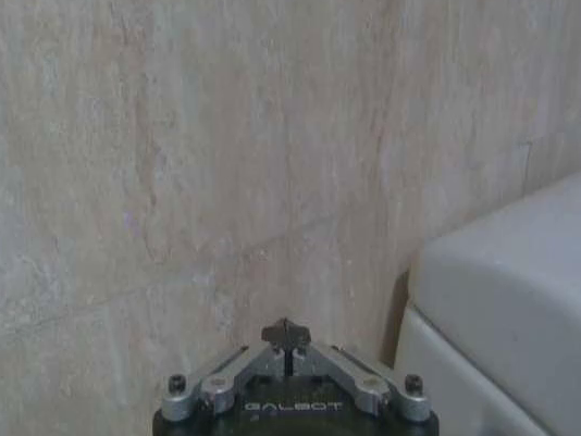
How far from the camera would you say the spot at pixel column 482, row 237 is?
27.4 cm.
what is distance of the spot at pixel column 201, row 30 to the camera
20.7 cm.
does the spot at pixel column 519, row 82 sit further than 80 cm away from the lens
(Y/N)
N.
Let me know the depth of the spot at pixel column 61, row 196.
18.9 cm.
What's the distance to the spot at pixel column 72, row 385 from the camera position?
20.9 cm.
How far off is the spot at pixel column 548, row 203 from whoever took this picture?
30.7 cm.
